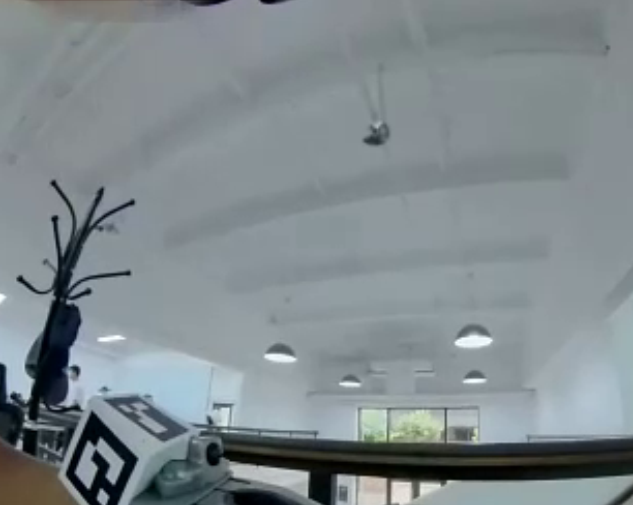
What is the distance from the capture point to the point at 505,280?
15.180 feet

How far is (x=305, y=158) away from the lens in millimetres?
3718

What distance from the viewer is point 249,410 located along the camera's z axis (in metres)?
6.626

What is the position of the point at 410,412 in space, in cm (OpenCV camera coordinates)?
(210.6, 368.8, 636.1)

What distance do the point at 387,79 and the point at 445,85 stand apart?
513 mm

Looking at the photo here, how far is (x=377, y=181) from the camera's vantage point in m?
3.783

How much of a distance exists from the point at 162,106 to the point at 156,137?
0.454 m

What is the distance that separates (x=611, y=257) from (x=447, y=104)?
2.070 metres

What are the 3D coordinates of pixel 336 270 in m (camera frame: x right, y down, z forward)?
(0.323, 0.287, 5.372)

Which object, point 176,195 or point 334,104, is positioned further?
point 176,195

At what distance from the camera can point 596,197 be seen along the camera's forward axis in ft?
7.624

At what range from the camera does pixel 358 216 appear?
4.304 m

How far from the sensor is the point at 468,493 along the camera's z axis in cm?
152.8

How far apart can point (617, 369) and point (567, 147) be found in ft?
8.143

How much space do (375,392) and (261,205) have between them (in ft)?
16.245

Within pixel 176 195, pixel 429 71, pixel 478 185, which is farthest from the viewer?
pixel 176 195

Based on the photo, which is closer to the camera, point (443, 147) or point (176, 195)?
point (443, 147)

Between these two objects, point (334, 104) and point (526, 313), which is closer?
point (334, 104)

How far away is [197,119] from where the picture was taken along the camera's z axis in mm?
3454

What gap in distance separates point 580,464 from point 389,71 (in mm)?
3091

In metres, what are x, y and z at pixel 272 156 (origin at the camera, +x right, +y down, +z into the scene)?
(-0.515, -1.093, 3.756)

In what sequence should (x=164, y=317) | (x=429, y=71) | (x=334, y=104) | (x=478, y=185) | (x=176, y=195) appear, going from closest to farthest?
(x=429, y=71)
(x=334, y=104)
(x=478, y=185)
(x=176, y=195)
(x=164, y=317)

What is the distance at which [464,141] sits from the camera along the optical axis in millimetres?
3104
